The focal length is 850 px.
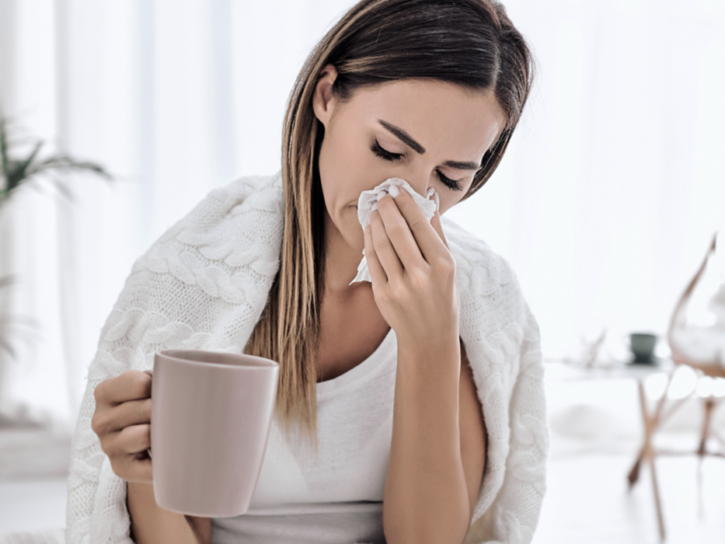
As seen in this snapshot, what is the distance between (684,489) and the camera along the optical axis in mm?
3050

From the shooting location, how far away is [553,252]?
3.53m

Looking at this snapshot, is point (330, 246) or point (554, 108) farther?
point (554, 108)

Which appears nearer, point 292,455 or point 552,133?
point 292,455

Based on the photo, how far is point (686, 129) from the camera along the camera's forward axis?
367 cm

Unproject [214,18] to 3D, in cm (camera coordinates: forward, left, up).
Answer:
(301, 53, 91)

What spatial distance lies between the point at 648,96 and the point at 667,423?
4.70 ft

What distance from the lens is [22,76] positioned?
283 centimetres

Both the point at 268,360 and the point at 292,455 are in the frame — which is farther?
the point at 292,455

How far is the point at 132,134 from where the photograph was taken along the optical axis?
2960 millimetres

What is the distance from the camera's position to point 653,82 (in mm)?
3608

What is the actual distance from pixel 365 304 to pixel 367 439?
7.3 inches

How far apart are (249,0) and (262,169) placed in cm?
61

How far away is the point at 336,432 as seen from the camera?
3.38 ft

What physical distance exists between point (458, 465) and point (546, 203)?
2.72 m

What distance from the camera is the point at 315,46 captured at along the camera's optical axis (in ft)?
3.43

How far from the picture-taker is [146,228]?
3.01 m

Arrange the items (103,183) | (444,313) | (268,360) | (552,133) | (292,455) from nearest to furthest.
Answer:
1. (268,360)
2. (444,313)
3. (292,455)
4. (103,183)
5. (552,133)

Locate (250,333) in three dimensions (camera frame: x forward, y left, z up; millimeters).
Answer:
(978, 130, -71)

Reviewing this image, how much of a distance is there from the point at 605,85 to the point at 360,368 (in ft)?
9.31

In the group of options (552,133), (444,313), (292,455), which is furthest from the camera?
(552,133)

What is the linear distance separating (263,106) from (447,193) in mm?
2218

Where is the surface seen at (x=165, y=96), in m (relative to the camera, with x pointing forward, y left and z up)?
(2.97, 0.70, 0.62)
